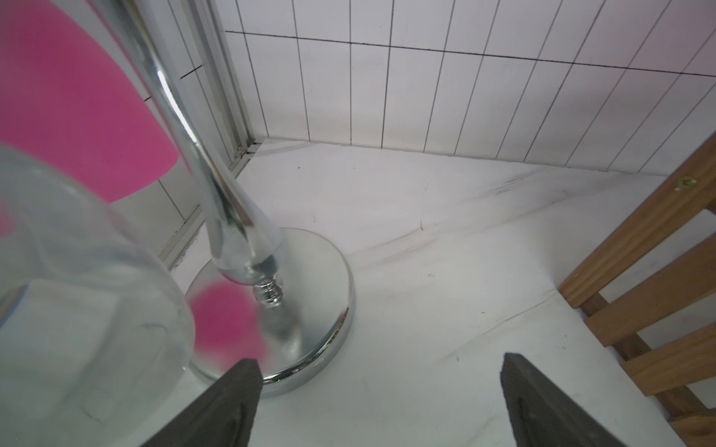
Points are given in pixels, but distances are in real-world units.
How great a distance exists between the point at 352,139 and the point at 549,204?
0.304 m

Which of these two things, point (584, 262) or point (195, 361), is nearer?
point (195, 361)

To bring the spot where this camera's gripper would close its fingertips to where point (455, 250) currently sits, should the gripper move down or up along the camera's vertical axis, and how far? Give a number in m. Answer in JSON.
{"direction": "up", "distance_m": 0.022}

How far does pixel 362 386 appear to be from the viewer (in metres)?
0.193

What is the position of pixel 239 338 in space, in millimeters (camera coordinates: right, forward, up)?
(-107, 205, -88)

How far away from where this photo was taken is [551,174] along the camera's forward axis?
0.400 m

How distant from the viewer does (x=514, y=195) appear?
1.180 ft

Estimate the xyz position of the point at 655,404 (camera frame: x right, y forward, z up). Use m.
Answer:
(0.226, 0.197, -0.134)

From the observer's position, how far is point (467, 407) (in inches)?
7.44

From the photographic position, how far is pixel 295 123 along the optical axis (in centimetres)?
39.5

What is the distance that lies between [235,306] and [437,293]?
188 mm

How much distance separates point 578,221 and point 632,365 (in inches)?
6.99

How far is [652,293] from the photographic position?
0.609 ft

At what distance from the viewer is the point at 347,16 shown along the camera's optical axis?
0.306 metres

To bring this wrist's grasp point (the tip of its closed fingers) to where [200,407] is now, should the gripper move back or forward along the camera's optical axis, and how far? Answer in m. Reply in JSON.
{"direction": "back", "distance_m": 0.028}

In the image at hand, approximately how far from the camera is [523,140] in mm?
408

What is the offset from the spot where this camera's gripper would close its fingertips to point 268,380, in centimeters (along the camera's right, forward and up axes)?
(-7.5, 8.9, -5.7)

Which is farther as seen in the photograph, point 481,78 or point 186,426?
point 481,78

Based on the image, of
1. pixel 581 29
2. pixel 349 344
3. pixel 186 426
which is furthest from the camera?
pixel 581 29

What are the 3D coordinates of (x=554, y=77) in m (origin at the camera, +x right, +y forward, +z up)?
(0.254, 0.346, 0.190)

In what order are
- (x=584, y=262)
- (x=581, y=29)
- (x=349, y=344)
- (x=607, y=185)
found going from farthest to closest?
(x=607, y=185) > (x=581, y=29) > (x=584, y=262) > (x=349, y=344)

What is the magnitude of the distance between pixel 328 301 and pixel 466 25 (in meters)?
0.345

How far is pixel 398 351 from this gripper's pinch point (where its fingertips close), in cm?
12.9

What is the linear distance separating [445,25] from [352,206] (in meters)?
0.239

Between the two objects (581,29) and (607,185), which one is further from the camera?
(607,185)

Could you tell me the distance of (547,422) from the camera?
6.9 centimetres

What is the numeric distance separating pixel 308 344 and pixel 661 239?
28.2 cm
